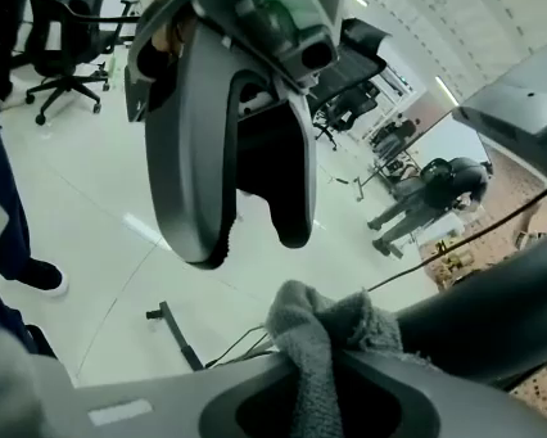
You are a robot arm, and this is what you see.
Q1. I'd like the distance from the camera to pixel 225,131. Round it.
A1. Somewhere near 3 in.

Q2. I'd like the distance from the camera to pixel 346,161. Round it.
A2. Somewhere near 122 in.

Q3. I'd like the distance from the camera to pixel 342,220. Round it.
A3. Somewhere near 74 in.

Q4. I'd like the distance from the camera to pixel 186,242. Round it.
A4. Somewhere near 3 in.

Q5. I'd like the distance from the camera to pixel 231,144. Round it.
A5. Somewhere near 3 in.

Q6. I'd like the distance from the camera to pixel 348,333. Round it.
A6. Somewhere near 4 in.

